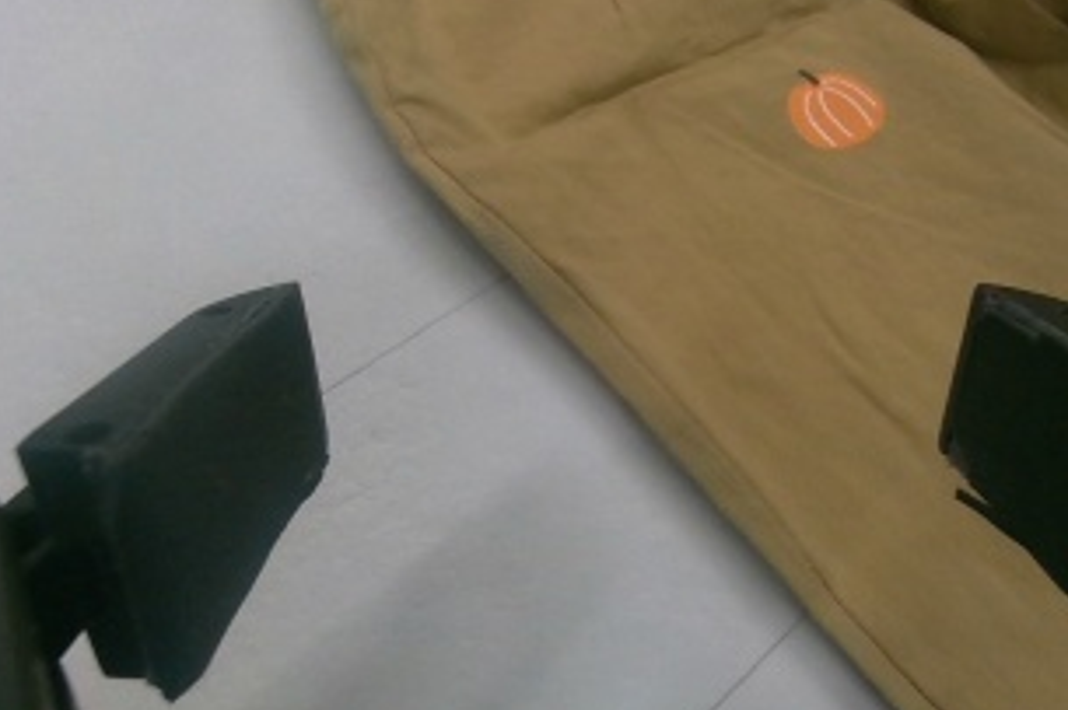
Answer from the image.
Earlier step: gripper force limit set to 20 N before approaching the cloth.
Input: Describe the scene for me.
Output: A piece of brown cloth, which looks like a garment, lies on a pale grey surface with thin lines across it. A small pumpkin design is on the cloth near the top right. Two dark gripper fingers come in from the left and right sides.
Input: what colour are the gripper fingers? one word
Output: Black
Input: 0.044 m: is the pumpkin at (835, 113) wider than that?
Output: No.
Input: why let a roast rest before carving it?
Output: Resting lets the juices settle back into the meat, so less runs out when you cut it.
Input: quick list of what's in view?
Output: Brown fabric with a printed design, pale surface, two dark gripper fingers.
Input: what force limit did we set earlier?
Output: The gripper force limit was set to 20 N.
